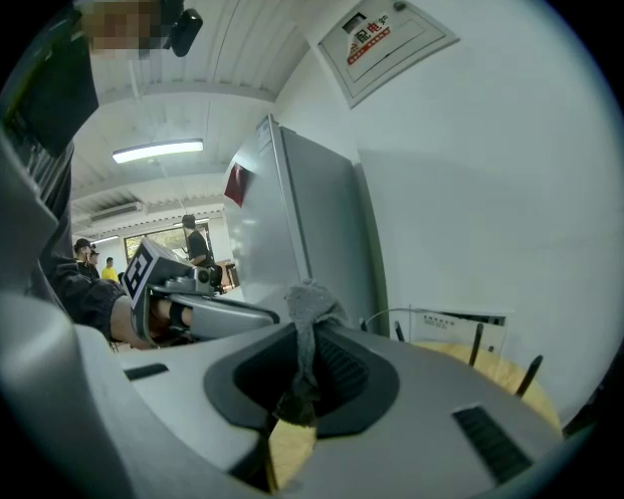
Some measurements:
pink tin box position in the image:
No pink tin box in this image
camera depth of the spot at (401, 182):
42.6 cm
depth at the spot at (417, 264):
44.1 cm
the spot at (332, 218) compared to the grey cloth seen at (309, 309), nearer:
The grey cloth seen at (309, 309)
